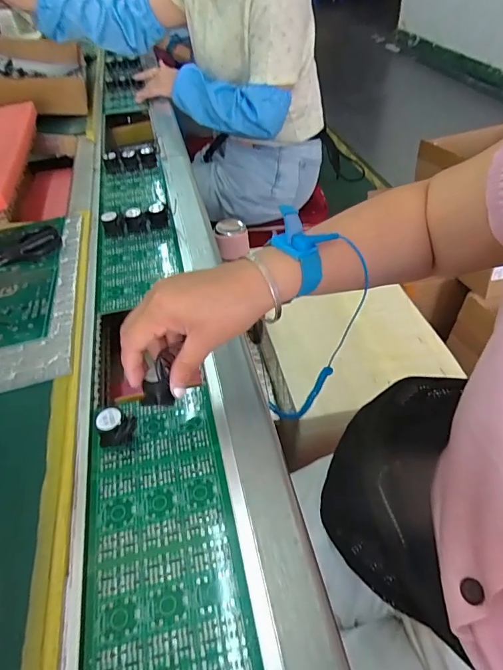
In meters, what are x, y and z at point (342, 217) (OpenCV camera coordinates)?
(0.081, -0.105, 0.370)

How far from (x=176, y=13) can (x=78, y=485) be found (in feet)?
3.964

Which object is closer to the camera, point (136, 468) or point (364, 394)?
point (136, 468)

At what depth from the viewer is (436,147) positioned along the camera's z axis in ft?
3.685

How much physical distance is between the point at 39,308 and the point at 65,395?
0.129m

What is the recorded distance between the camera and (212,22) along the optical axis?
2.969 ft

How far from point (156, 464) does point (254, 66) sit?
0.819 metres

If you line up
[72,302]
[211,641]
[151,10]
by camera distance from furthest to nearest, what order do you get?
[151,10] → [72,302] → [211,641]

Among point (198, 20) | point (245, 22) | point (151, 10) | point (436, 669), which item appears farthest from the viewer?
point (151, 10)

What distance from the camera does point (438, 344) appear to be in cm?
72.1

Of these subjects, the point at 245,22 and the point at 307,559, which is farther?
the point at 245,22

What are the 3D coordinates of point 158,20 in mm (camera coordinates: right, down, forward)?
(-243, -820, 1081)

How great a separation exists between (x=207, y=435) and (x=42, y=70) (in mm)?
1200

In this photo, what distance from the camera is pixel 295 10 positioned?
0.839 meters

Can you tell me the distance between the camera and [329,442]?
660mm

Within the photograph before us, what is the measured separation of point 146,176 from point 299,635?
26.75 inches

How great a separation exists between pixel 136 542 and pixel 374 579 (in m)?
0.210

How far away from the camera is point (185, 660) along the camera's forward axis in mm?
253

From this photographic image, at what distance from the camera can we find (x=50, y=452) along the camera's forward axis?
13.28 inches

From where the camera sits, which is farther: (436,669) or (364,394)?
(364,394)

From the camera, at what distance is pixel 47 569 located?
0.920ft

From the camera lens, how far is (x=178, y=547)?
297 mm

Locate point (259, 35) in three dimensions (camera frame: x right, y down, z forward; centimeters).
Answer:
(1.5, -59.1, 81.9)
